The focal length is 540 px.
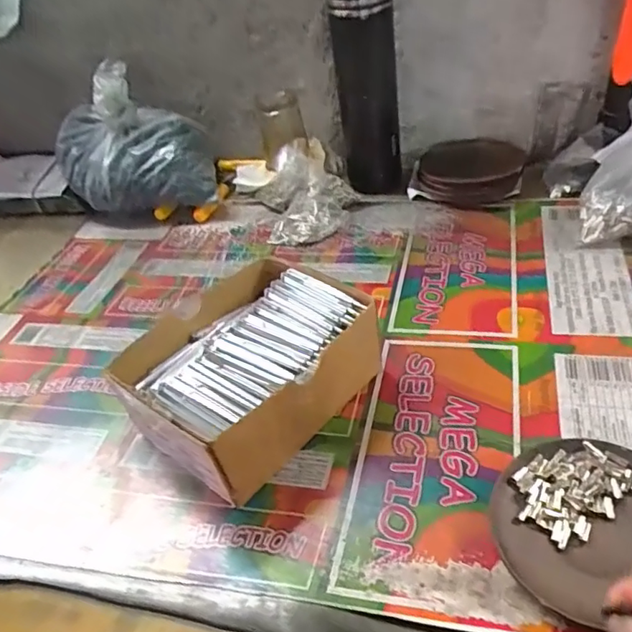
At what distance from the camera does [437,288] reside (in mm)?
500

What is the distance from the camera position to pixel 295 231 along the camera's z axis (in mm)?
592

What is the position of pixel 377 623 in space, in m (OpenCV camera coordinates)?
(0.034, 0.168, 0.283)

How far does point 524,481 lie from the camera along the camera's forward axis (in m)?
0.318

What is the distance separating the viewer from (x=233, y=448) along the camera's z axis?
326 mm

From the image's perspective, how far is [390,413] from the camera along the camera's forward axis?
395 mm

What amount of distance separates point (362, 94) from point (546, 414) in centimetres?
38.4

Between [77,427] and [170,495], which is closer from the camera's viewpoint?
[170,495]

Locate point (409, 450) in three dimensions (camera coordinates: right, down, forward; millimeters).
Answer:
(66, 94, 368)

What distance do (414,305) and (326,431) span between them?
0.513 feet

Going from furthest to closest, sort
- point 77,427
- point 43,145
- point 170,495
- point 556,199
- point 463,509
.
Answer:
1. point 43,145
2. point 556,199
3. point 77,427
4. point 170,495
5. point 463,509

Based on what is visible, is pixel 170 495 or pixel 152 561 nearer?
pixel 152 561

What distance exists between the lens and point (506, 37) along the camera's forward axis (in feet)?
1.943

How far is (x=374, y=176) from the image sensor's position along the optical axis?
24.55 inches

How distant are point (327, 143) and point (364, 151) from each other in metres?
0.103

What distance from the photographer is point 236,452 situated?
0.329 m

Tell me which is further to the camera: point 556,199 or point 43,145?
point 43,145

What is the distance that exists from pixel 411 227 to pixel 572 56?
249mm

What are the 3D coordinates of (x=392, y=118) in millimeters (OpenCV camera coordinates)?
(86, -217, 614)

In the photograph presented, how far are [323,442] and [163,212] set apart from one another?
1.265 feet

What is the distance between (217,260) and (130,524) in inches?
12.01

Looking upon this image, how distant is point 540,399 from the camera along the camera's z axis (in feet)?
1.253

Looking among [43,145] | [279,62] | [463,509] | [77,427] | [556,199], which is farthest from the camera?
[43,145]
